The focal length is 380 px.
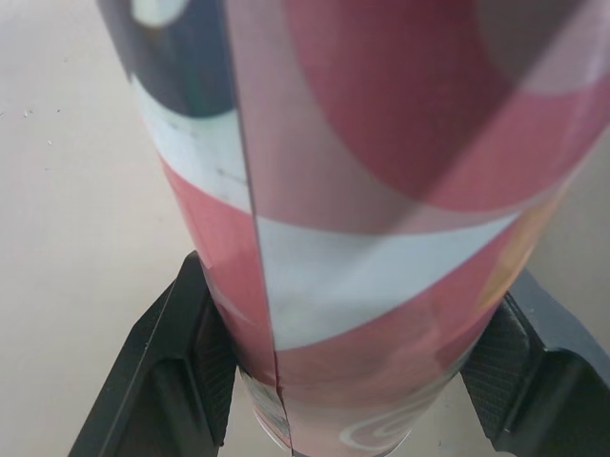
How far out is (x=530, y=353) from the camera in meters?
0.059

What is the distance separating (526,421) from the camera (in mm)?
62

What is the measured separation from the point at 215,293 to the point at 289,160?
0.028 meters

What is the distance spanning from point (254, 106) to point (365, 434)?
65 mm

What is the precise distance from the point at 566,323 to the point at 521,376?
1.1 centimetres

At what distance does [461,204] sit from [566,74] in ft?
0.059

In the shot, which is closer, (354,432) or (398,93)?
(398,93)

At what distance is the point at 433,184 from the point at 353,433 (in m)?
0.053

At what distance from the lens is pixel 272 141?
44 mm

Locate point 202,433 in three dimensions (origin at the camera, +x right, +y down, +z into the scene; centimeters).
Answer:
(-1.8, 3.6, 6.5)

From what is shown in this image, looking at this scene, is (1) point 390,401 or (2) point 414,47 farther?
(1) point 390,401

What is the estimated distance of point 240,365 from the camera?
73 mm

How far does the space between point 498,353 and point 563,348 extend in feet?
0.035

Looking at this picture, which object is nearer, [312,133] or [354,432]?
[312,133]

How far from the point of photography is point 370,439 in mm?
76

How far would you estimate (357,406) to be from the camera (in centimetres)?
6.5

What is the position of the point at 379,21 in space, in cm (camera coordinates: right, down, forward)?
(0.7, -2.0, 3.6)

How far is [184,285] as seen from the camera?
0.221ft

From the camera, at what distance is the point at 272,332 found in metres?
0.057

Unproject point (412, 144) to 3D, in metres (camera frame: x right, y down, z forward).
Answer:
(0.012, -0.010, 0.043)

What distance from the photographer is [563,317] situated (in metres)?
0.060
